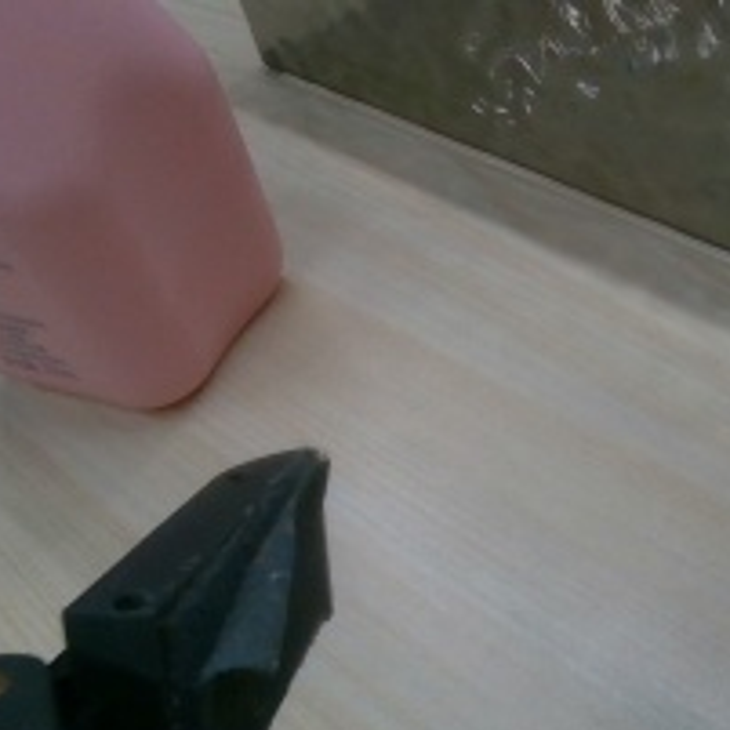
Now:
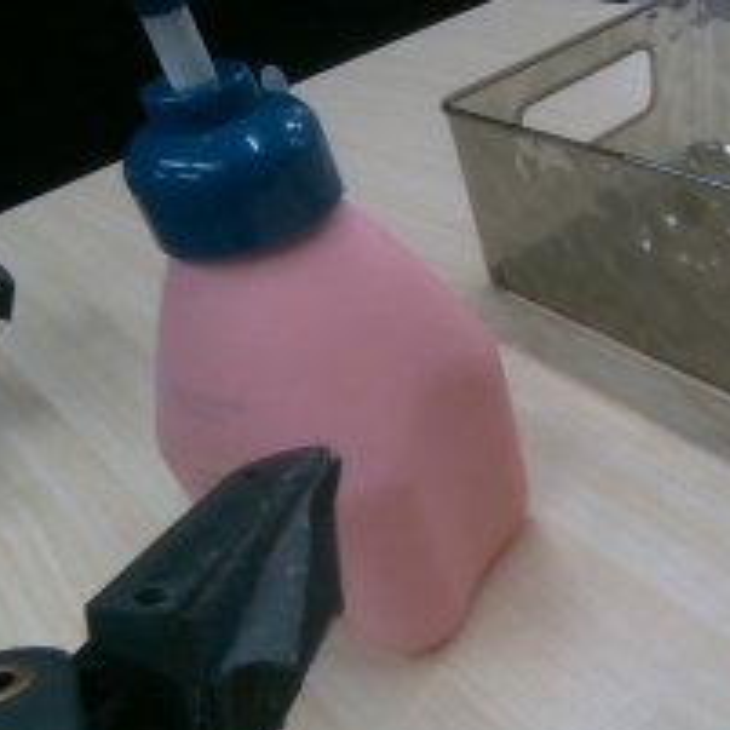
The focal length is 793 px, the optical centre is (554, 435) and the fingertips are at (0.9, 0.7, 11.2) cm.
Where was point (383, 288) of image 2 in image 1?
out of view
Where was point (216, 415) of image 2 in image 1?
out of view
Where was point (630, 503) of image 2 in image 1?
[395, 264]
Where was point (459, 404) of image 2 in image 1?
[160, 117]
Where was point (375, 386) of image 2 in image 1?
[41, 74]
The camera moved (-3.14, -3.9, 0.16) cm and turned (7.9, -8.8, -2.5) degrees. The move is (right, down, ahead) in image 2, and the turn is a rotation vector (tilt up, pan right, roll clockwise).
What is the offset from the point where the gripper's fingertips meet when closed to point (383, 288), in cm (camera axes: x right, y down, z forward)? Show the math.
Match in image 1: out of view, so can't triangulate
Depth by eye ≈ 16.2 cm
Right of the camera = (x - centre x) × depth / focal length = (383 - 554) × 16.2 / 793 = -3.5 cm
Down from the camera = (y - centre y) × depth / focal length = (288 - 435) × 16.2 / 793 = -3.0 cm
Offset = (right, down, depth) - fingertips = (-3.5, -3.0, 16.2) - (0.9, 0.7, 11.2) = (-4.4, -3.7, 5.0) cm
Would the fingertips close on that exact spot? no
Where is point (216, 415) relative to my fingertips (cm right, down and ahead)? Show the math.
Match in image 1: out of view, so can't triangulate
Depth by eye ≈ 16.0 cm
Right of the camera = (x - centre x) × depth / focal length = (216 - 554) × 16.0 / 793 = -6.8 cm
Down from the camera = (y - centre y) × depth / focal length = (415 - 435) × 16.0 / 793 = -0.4 cm
Offset = (right, down, depth) - fingertips = (-6.8, -0.4, 16.0) - (0.9, 0.7, 11.2) = (-7.7, -1.1, 4.8) cm
Would the fingertips close on that exact spot? no
